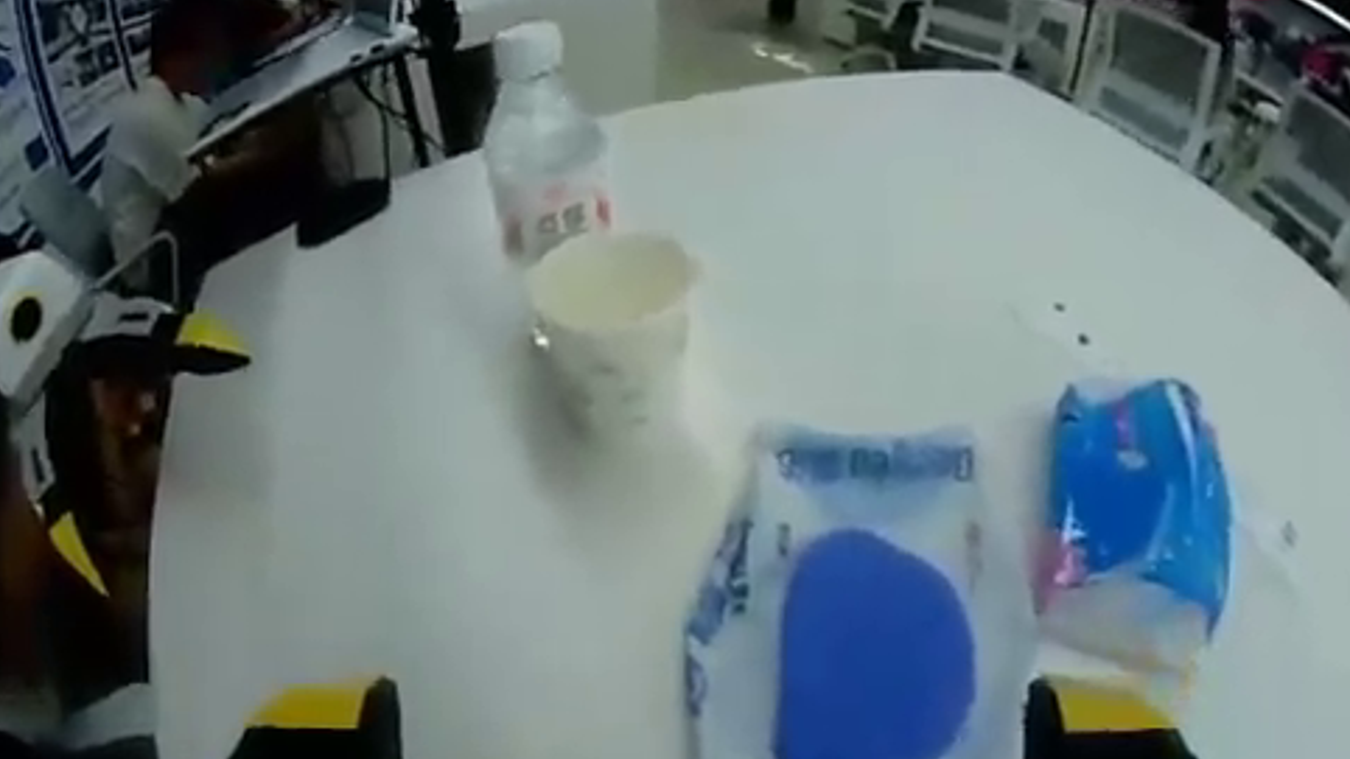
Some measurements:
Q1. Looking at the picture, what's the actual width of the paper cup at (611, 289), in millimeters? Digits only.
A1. 61

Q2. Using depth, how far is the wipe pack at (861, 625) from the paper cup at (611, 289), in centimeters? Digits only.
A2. 16.7

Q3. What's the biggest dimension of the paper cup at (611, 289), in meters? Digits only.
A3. 0.093

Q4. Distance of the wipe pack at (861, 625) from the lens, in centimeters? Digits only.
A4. 20.9

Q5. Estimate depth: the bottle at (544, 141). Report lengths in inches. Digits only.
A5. 9.3

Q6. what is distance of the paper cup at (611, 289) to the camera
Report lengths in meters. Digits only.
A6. 0.240

